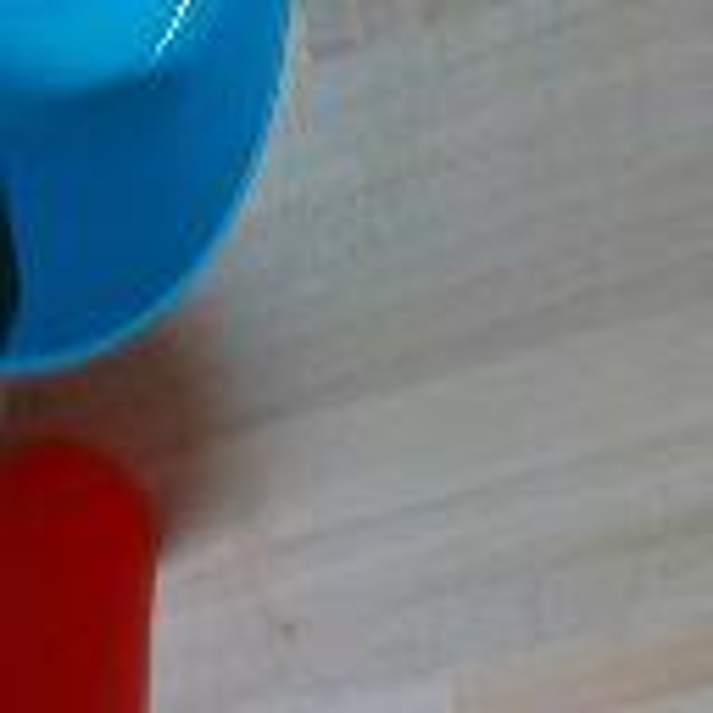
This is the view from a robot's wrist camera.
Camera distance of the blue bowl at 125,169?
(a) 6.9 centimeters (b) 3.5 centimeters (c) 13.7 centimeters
c
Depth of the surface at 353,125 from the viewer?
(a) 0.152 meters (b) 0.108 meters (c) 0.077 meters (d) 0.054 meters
a
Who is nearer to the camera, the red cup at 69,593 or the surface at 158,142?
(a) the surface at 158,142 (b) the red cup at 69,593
a
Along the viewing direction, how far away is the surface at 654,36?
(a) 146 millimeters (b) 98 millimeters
a
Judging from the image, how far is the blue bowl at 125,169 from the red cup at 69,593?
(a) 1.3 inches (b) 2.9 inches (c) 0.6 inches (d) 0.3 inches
b
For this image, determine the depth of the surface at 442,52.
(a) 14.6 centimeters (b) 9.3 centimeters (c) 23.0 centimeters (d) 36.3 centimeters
a
